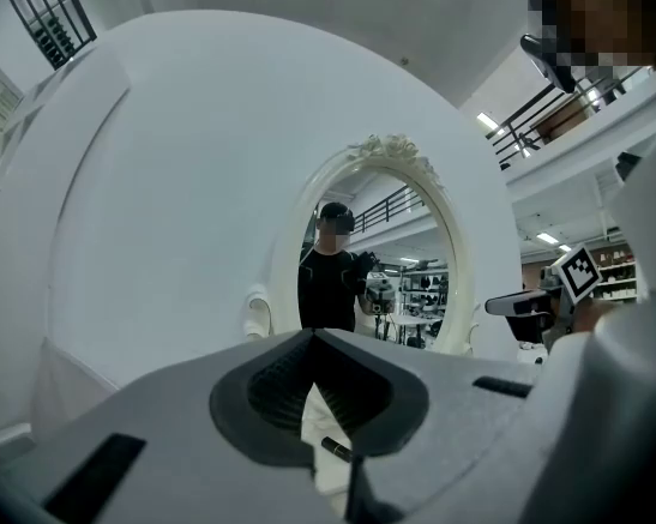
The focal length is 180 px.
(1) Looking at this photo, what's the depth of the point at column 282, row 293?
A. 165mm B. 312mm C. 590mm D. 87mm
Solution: B.
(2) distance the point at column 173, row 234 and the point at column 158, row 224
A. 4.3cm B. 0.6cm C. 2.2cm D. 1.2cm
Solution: A.
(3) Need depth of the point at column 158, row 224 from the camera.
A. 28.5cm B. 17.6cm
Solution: A.
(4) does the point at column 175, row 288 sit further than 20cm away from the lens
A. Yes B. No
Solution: A.
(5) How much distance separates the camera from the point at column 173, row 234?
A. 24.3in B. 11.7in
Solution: B.
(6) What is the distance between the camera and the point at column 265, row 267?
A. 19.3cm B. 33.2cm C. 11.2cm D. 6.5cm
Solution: B.
